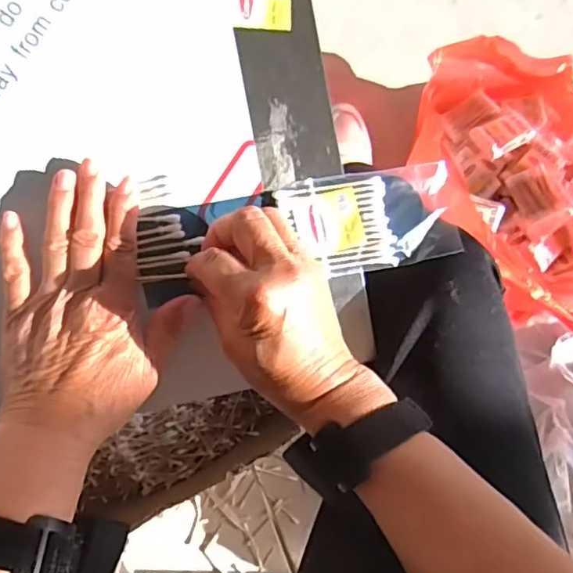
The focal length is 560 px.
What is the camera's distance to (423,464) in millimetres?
288

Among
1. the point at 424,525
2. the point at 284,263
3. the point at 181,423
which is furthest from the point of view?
the point at 181,423

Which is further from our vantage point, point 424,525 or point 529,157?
point 529,157

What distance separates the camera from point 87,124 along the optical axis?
35.4 centimetres

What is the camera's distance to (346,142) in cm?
79.5

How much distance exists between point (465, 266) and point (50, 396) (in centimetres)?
26.9

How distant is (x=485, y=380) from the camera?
1.199ft

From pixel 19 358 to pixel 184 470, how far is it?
0.453m

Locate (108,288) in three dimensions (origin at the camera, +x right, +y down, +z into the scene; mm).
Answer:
(-106, 1, 329)

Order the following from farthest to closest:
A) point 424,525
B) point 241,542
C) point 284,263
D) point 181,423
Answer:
point 241,542, point 181,423, point 284,263, point 424,525

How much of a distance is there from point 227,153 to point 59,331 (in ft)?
0.512

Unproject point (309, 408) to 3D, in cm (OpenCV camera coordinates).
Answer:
(1.3, 6.8, 31.2)

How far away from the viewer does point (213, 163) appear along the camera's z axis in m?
0.370

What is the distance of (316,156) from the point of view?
1.255 ft

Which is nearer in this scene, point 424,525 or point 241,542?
point 424,525

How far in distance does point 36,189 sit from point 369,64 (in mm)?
655

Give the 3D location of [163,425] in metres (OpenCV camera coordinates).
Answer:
(-0.158, 0.178, 0.707)

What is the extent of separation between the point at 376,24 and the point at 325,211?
62.5 centimetres

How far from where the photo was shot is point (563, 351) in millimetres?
805

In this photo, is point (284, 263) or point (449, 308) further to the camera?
point (449, 308)

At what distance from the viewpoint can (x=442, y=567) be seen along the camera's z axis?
0.884 ft

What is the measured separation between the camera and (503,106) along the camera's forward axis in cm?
82.7

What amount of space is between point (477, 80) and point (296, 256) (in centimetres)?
63.8
